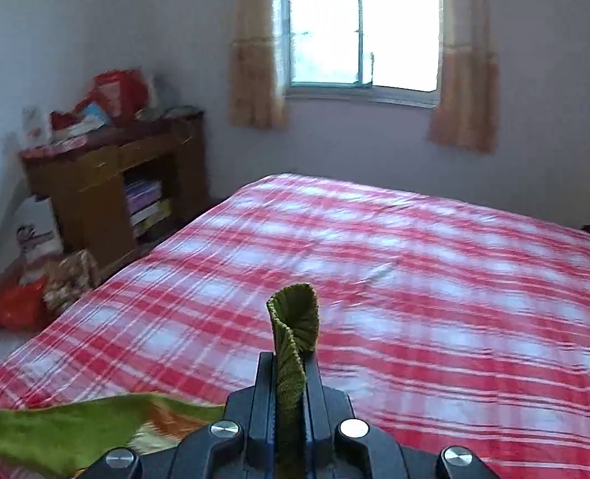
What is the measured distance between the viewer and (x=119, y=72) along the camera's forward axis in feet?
5.62

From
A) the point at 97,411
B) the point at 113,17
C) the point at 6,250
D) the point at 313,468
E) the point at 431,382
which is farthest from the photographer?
the point at 113,17

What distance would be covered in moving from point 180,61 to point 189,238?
180.1cm

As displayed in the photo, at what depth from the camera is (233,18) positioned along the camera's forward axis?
1821mm

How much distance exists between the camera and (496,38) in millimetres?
1340

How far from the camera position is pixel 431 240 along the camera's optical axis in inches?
34.48

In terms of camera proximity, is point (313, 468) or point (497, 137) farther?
point (497, 137)

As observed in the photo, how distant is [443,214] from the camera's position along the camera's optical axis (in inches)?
41.43

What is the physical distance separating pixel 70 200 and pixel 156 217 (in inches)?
26.09

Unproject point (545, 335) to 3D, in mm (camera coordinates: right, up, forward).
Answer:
(493, -172, 512)

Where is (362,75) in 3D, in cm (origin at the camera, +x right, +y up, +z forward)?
(40.3, 98.1, 183.3)

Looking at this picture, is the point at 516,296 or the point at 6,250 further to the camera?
the point at 6,250

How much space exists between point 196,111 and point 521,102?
1987mm

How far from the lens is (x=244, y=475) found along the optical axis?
63mm

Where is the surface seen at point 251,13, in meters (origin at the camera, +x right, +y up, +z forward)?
(-0.245, 1.367, 1.704)

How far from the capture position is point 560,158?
57.26 inches

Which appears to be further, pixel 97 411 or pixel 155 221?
pixel 155 221

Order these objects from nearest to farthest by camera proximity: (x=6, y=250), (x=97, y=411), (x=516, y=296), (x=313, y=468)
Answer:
(x=313, y=468) < (x=97, y=411) < (x=516, y=296) < (x=6, y=250)

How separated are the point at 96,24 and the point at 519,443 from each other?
2672mm

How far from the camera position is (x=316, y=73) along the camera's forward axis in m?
1.93

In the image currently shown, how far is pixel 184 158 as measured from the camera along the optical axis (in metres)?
2.09

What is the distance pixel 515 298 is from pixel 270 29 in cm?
185.8

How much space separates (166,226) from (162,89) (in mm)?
1002
